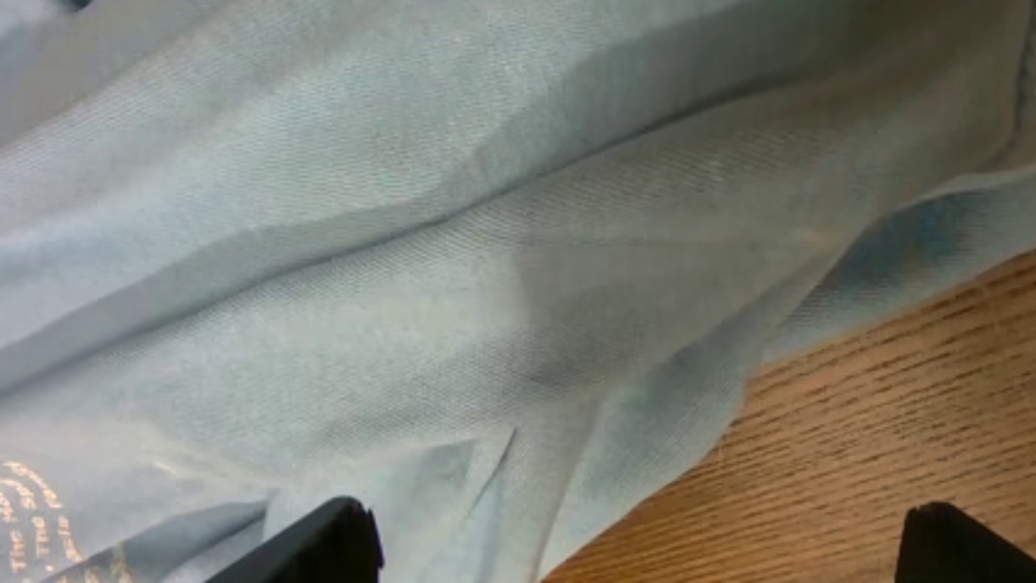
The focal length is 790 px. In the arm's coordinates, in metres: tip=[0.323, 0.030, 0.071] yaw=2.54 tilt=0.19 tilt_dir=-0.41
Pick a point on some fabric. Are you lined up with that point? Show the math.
Fabric: at (461, 120)
Where the gripper would land: (698, 291)
Error right in the picture: about -0.046 m
Error up in the picture: about 0.029 m
Picture right, in the arm's axes = (cos(yaw), sin(yaw)) = (cos(2.54), sin(2.54)) = (-0.824, 0.566)
Picture up, in the arm's axes = (-sin(yaw), cos(yaw)) = (-0.566, -0.824)
Move = error right * picture right + error up * picture up = -0.046 * (-0.824, 0.566) + 0.029 * (-0.566, -0.824) = (0.021, -0.050) m
Target = tip + move = (0.323, 0.030) + (0.021, -0.050) = (0.344, -0.020) m
Distance to move = sqrt(0.021^2 + (-0.050)^2) = 0.054 m
Lined up (within 0.02 m)? 0.054 >= 0.02, so no
